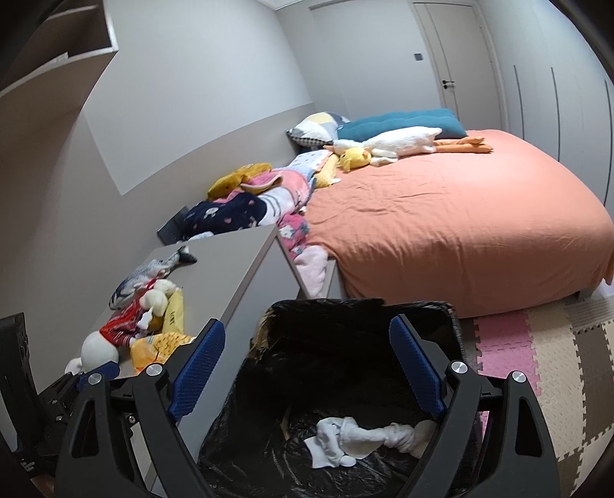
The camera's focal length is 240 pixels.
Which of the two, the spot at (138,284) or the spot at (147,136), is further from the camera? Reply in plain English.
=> Seen from the camera, of the spot at (138,284) and the spot at (147,136) the further one is the spot at (147,136).
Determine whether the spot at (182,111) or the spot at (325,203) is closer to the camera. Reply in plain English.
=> Between the spot at (325,203) and the spot at (182,111), the nearer to the camera turns out to be the spot at (182,111).
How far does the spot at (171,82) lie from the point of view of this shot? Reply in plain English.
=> In camera coordinates, the spot at (171,82) has a depth of 67.5 cm.
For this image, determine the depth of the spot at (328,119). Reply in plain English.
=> The picture puts the spot at (328,119) at a depth of 176.3 cm.
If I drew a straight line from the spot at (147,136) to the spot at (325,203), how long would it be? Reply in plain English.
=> The distance of the spot at (147,136) from the spot at (325,203) is about 85.7 cm.
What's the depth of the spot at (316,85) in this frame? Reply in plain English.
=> As far as I can tell, the spot at (316,85) is 225.0 cm from the camera.
